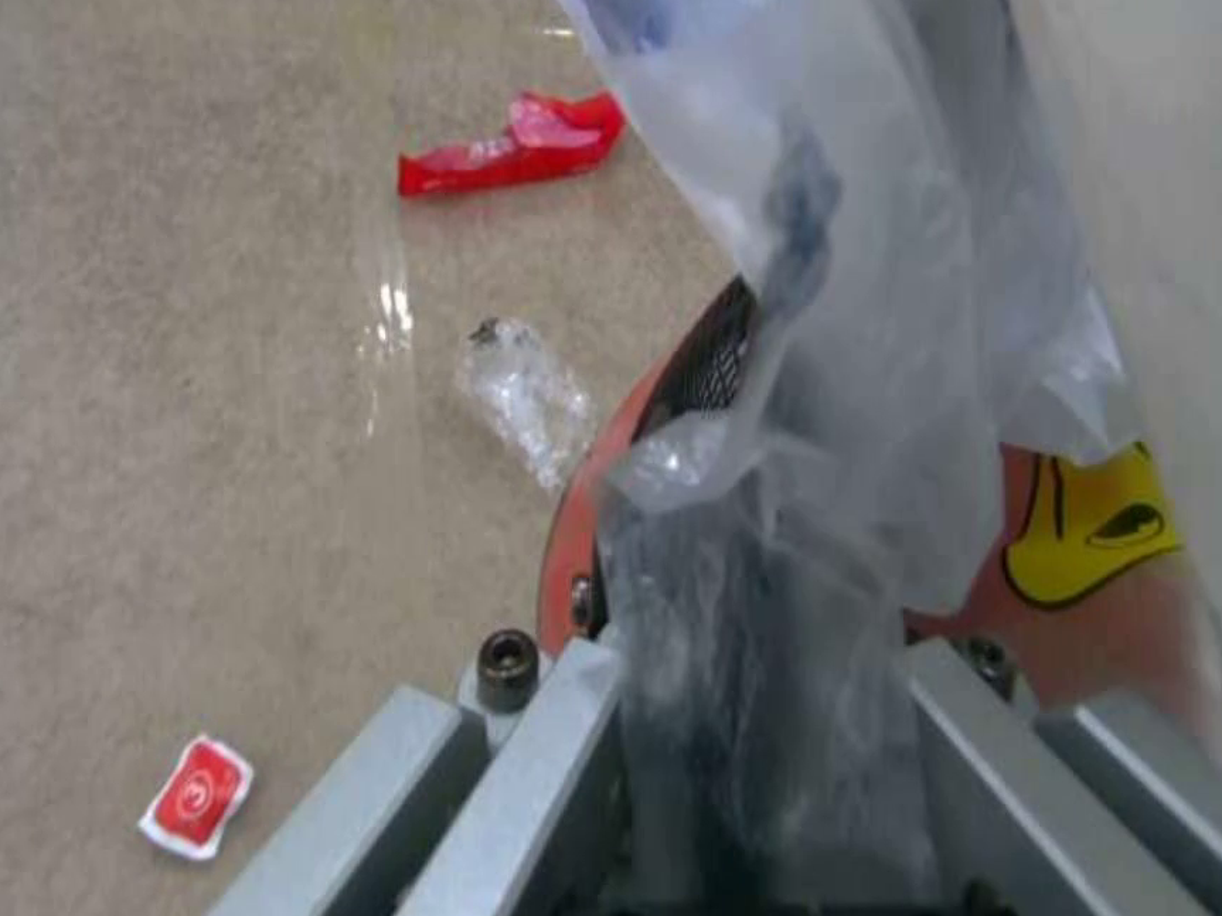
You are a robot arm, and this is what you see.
the small red square sachet width across = 4.1 centimetres
the small red square sachet distance to camera = 40.5 centimetres
